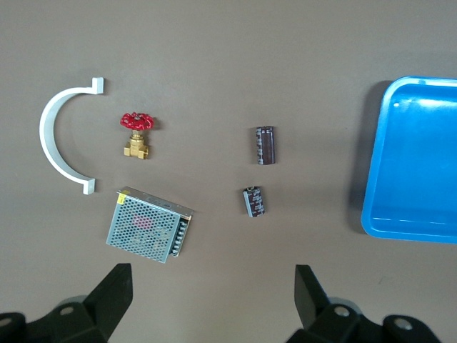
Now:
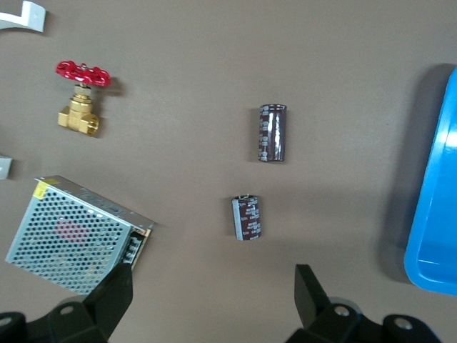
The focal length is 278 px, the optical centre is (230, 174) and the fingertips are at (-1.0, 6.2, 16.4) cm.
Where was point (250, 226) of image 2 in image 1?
[256, 207]
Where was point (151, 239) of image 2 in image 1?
[192, 221]
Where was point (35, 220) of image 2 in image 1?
[120, 217]
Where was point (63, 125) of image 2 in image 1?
[127, 155]
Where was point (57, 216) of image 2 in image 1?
[133, 213]
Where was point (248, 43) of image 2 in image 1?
[242, 83]
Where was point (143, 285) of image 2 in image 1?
[190, 251]
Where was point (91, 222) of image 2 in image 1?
[155, 215]
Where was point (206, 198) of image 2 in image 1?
[225, 191]
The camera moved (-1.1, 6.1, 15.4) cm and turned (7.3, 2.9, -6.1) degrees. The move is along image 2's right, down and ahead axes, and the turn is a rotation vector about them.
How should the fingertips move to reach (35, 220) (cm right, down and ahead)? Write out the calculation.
Same point in image 1: (120, 217)
Lens distortion: small
Corrected for the turn = (120, 217) rotated by (-7.3, -2.9, 6.1) degrees = (94, 242)
Parallax in x = 94 − 35 = 59 px
Pixels from centre = 94 − 230 = -136 px
Depth = (focal length × move right − pixels from centre × move ahead) ÷ parallax = (278 × (-1.1) − (-136) × 15.4) ÷ 59 = (-305.8 − (-2094.4)) ÷ 59 = 1788.6 ÷ 59 = 30.3 cm
Right of the camera ≈ -21.6 cm
Down from the camera ≈ 5.1 cm
Offset = (right, down, depth) − fingertips = (-21.6, 5.1, 30.3) − (-1.0, 6.2, 16.4) = (-20.6, -1.1, 13.9) cm
Would closing now pinch that exact spot? no
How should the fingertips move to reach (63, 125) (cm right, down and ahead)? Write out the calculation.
Same point in image 1: (127, 155)
Lens distortion: small
Corrected for the turn = (127, 155) rotated by (-7.3, -2.9, 6.1) degrees = (112, 179)
Parallax in y = 179 − 125 = 54 px
Pixels from centre = 179 − 174 = 5 px
Depth = (focal length × move down − pixels from centre × move ahead) ÷ parallax = (278 × 6.1 − 5 × 15.4) ÷ 54 = (1695.8 − 77) ÷ 54 = 1618.8 ÷ 54 = 30.0 cm
Right of the camera ≈ -18.2 cm
Down from the camera ≈ -5.4 cm
Offset = (right, down, depth) − fingertips = (-18.2, -5.4, 30.0) − (-1.0, 6.2, 16.4) = (-17.2, -11.6, 13.6) cm
Would closing now pinch that exact spot? no
